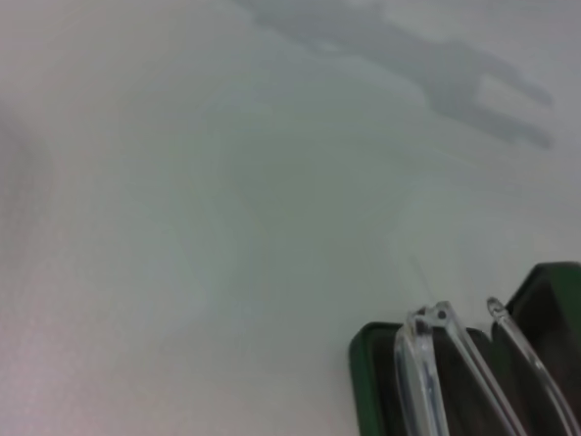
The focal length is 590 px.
From where the picture was taken, the surface at <92, 386> is about 22 centimeters away.
Seen from the camera, of the surface at <570, 69> and the surface at <266, 350> the further one is the surface at <570, 69>.
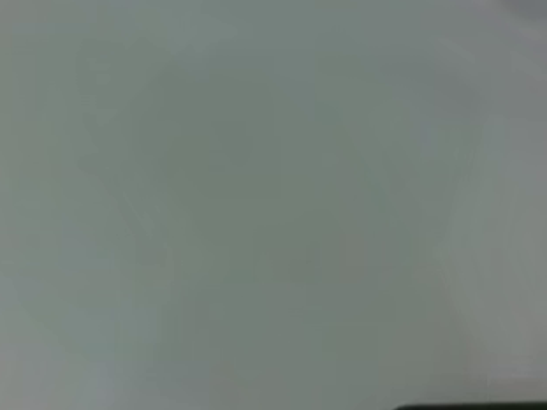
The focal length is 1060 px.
From where the picture was taken, the surface at <116, 377> is about 25 centimeters away.
Seen from the camera, of the surface at <463, 180> and the surface at <2, 278> the further one is the surface at <463, 180>.
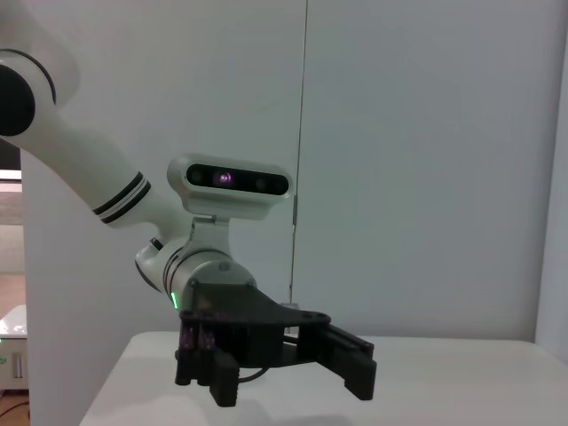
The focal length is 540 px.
From where the picture was taken, the surface at <162, 99> is about 75 centimeters away.
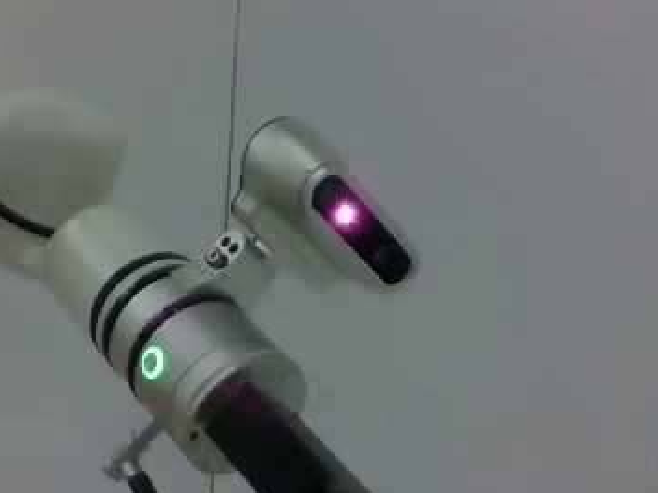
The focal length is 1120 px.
From where the picture was taken, the surface at <328, 63> is about 79 centimeters away.
